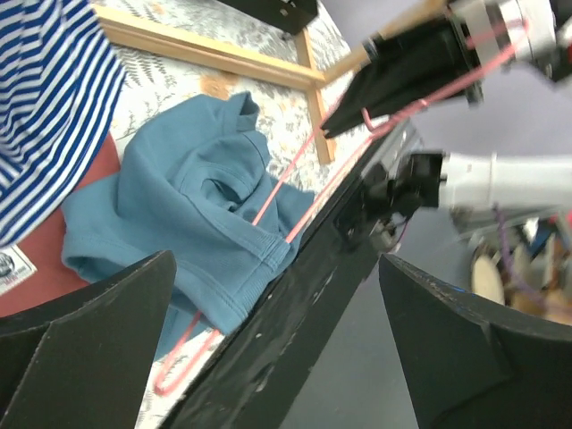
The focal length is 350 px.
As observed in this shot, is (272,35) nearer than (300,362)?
No

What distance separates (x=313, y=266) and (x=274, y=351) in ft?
0.446

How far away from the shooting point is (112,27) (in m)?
0.371

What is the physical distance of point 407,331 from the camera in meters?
0.118

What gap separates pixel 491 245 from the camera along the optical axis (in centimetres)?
89.3

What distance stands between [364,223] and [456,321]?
1.763ft

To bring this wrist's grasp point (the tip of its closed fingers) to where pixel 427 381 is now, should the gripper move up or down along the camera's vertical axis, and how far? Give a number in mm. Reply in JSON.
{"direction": "down", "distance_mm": 30}

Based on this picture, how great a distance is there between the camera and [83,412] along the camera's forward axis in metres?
0.083

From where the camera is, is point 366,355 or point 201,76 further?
point 366,355

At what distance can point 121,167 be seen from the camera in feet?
1.098

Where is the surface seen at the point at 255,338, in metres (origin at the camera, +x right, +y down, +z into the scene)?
(-0.030, 0.150, 0.436)

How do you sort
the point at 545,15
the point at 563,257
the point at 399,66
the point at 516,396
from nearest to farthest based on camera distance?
the point at 516,396 < the point at 545,15 < the point at 399,66 < the point at 563,257

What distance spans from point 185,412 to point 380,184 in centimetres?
43.9

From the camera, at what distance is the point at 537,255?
271.4 cm

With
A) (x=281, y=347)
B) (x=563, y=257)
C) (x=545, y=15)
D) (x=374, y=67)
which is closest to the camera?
(x=545, y=15)

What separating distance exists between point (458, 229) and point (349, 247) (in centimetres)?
40.8

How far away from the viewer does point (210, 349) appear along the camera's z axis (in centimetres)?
39.6

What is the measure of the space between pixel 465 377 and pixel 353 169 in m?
0.575

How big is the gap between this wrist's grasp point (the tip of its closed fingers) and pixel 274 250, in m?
0.074

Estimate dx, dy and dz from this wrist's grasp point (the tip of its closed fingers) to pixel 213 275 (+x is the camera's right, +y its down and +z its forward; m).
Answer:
(-0.042, 0.020, 0.081)

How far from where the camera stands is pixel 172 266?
147mm

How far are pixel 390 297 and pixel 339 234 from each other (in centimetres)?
44.0

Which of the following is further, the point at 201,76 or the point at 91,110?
the point at 201,76

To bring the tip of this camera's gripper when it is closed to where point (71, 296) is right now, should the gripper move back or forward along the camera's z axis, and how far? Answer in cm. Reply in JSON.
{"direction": "back", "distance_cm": 5.4}

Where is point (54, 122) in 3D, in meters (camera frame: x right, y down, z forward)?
(-0.209, -0.088, 0.322)

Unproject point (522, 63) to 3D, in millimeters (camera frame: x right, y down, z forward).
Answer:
(166, -106, 236)

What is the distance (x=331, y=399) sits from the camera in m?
0.487
